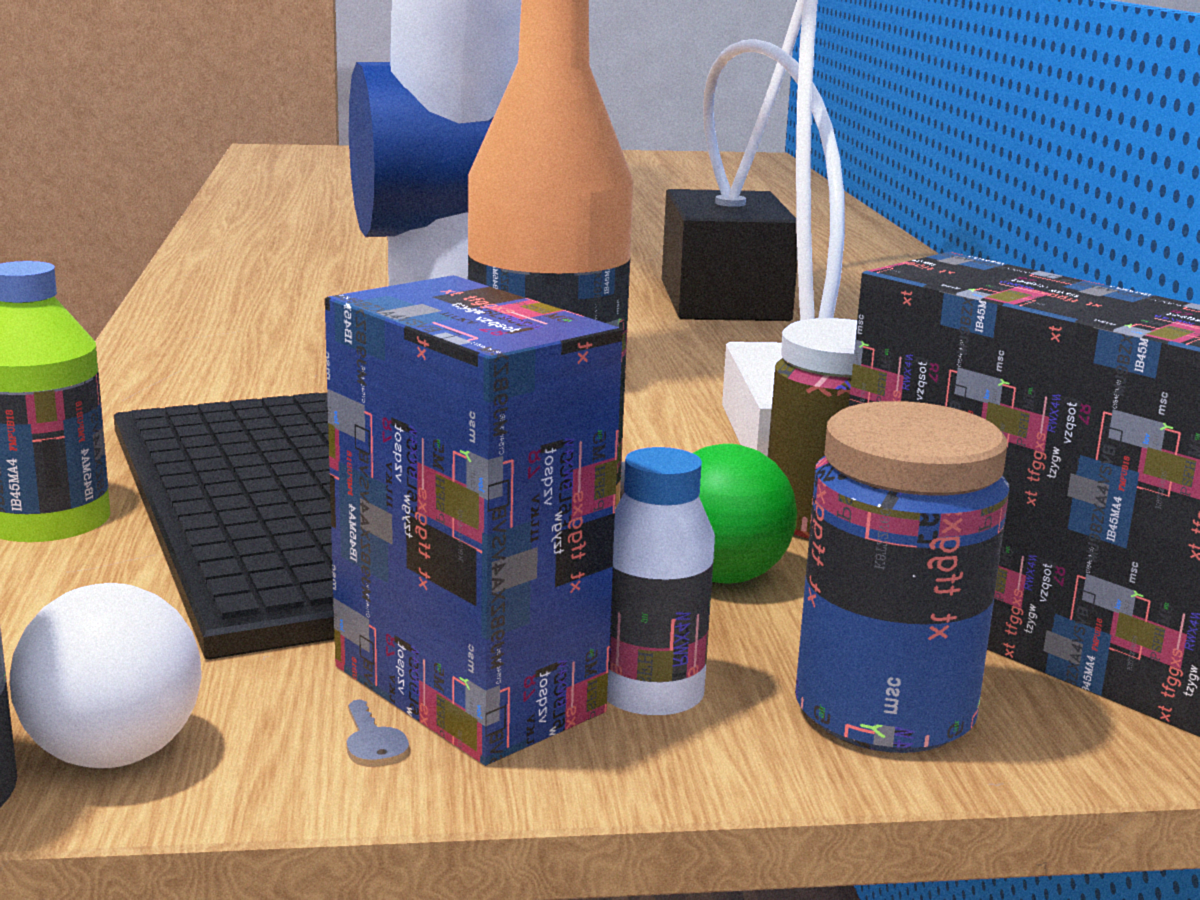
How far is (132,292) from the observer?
3.908 ft

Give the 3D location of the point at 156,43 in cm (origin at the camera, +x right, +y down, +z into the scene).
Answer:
(-65.1, -59.7, 218.4)

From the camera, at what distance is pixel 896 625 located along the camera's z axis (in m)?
0.552

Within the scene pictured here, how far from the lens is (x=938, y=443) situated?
547 mm

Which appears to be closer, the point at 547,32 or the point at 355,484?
the point at 355,484

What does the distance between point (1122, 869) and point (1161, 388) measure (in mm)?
183

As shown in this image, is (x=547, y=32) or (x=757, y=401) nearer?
(x=547, y=32)

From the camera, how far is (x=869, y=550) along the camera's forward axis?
54.7 centimetres

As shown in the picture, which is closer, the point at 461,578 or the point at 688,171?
the point at 461,578

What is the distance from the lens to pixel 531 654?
55.7 cm

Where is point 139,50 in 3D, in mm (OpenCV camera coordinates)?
(-676, -587, 2185)

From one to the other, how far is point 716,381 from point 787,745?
0.471m

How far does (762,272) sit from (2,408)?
623 mm

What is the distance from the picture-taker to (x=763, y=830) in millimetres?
531

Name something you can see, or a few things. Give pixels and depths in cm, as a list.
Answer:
- keyboard [241, 515]: 73.0 cm
- box [473, 507]: 52.7 cm

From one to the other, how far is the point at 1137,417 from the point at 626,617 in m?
0.216

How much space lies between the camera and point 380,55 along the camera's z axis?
2993 millimetres

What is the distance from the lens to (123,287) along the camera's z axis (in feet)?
7.550
